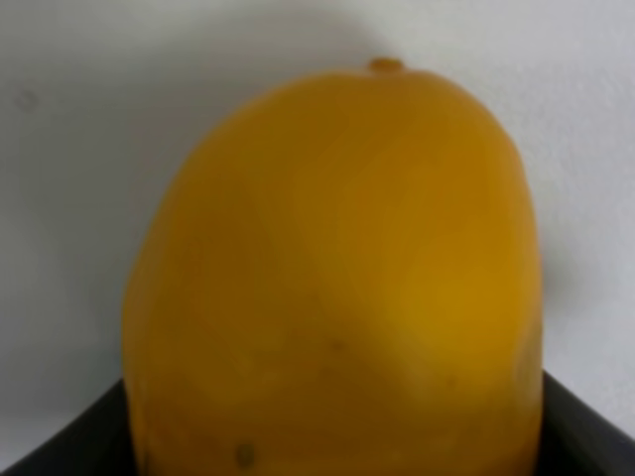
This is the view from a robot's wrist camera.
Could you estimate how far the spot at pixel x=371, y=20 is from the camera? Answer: 10.2 centimetres.
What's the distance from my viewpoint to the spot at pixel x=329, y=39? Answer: Estimated at 10.2 centimetres.
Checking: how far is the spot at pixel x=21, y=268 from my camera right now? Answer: About 11.0 centimetres from the camera.
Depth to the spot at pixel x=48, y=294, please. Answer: Estimated at 11.2 centimetres.
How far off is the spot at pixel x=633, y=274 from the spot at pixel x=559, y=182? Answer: Around 2.4 centimetres, point to point.
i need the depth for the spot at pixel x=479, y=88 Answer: Somewhere near 10.7 centimetres.
